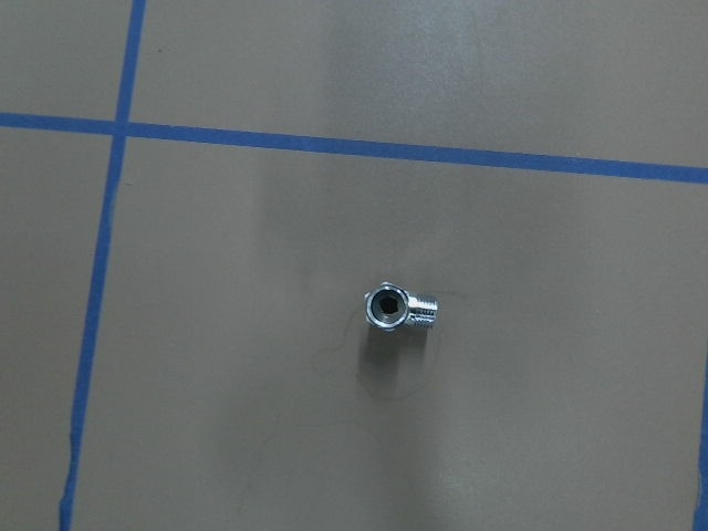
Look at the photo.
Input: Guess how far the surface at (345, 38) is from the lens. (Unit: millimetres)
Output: 345 mm
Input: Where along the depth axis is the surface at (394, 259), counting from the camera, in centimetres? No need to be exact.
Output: 33 cm
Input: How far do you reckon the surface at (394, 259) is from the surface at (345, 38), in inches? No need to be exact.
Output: 6 in
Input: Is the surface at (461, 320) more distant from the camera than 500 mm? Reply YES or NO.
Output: NO
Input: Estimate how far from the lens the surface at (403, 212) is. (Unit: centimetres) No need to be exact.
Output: 34 cm
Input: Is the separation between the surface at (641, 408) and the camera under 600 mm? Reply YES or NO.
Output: YES
